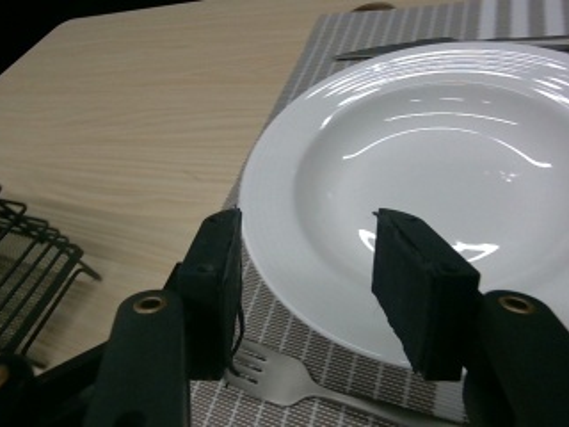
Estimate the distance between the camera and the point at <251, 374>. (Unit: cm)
19.2
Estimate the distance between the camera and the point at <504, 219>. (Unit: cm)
20.9
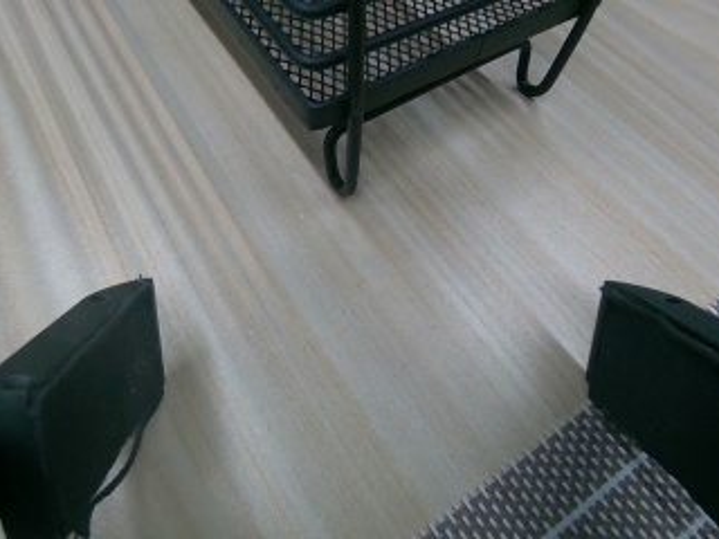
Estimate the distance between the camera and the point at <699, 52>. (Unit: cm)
15.2
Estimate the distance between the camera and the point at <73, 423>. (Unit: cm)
5.9
